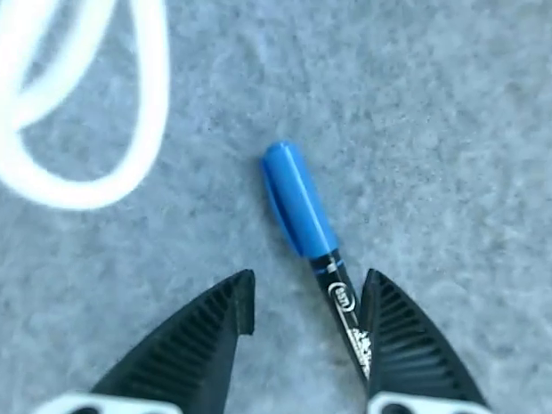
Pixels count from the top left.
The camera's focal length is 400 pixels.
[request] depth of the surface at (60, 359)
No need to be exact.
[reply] 145 millimetres
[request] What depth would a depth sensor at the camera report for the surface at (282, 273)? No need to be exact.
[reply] 147 millimetres
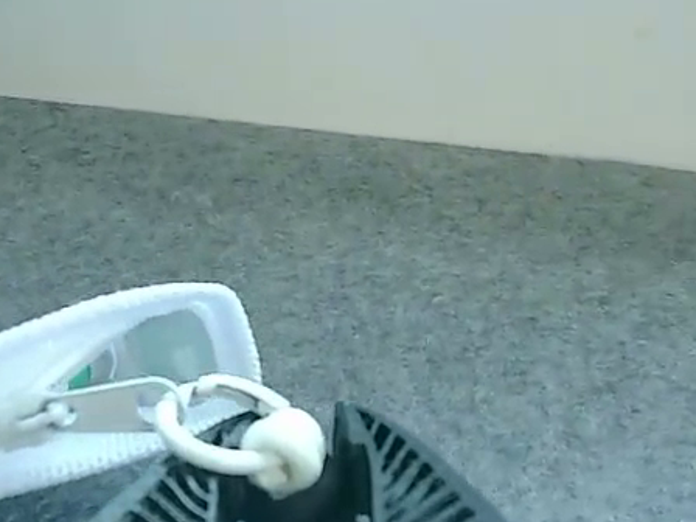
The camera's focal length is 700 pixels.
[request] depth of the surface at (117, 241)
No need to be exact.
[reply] 391 millimetres
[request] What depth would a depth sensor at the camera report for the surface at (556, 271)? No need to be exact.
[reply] 398 millimetres
